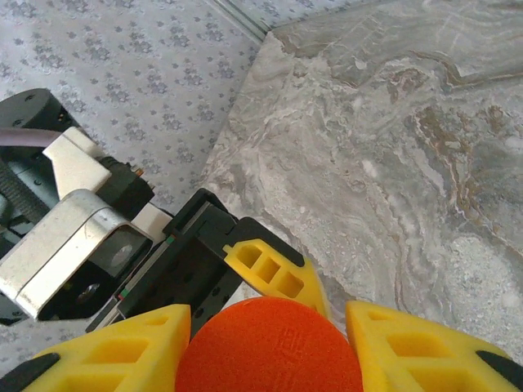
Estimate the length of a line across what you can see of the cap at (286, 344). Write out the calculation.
Real span ≈ 4.0 cm
Opposite edges: (189, 344), (349, 344)
Apparent span = 349 - 189 = 160 px
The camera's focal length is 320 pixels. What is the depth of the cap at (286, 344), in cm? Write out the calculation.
Depth = focal length · real span / apparent span = 320 · 4.0 / 160 = 8.0 cm
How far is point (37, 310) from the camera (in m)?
0.098
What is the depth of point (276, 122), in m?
0.595
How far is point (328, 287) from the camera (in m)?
0.391
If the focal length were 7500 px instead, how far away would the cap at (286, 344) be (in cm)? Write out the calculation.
Depth = focal length · real span / apparent span = 7500 · 4.0 / 160 = 187.5 cm
